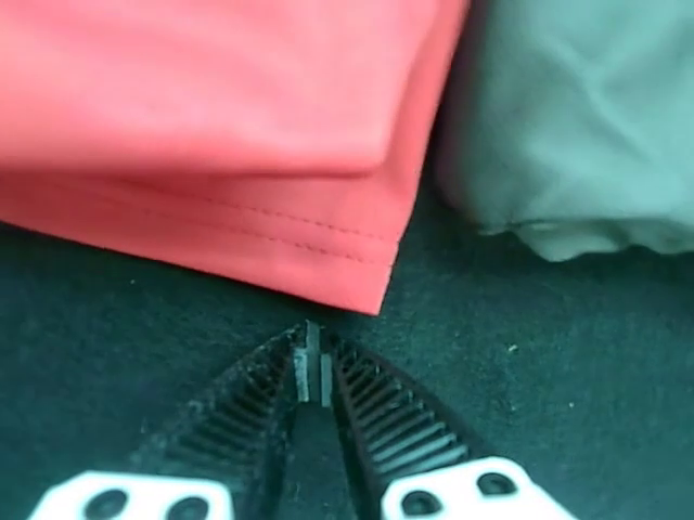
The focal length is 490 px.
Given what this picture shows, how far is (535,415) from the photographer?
134 millimetres

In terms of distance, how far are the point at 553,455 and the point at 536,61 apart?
106 millimetres

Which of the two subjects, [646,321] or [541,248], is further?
[646,321]

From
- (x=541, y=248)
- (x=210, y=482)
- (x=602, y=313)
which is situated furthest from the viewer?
(x=602, y=313)

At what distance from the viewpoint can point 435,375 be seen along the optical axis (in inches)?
5.07

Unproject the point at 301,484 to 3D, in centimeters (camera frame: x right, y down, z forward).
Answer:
(-1.5, 6.0, 13.1)

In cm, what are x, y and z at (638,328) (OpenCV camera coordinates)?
(7.4, 1.8, 13.1)

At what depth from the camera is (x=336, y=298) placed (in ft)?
0.359

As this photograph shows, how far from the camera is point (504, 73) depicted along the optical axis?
0.292 ft

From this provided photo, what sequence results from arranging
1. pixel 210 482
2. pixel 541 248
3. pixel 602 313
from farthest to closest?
pixel 602 313, pixel 541 248, pixel 210 482

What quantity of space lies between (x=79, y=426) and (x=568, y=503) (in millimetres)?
134

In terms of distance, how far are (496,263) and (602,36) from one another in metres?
0.056

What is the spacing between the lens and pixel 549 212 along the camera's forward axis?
0.088 meters

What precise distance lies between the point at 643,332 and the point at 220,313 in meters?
0.110

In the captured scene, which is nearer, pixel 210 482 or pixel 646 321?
pixel 210 482

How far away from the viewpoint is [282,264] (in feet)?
0.360

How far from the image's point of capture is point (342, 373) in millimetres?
109

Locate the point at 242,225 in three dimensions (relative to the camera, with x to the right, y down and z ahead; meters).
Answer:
(-0.026, -0.008, 0.109)

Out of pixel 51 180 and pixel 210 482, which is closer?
pixel 210 482

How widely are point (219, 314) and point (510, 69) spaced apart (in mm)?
83

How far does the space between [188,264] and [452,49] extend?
72 mm

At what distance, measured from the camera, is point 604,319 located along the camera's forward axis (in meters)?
0.129

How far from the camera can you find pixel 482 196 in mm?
95
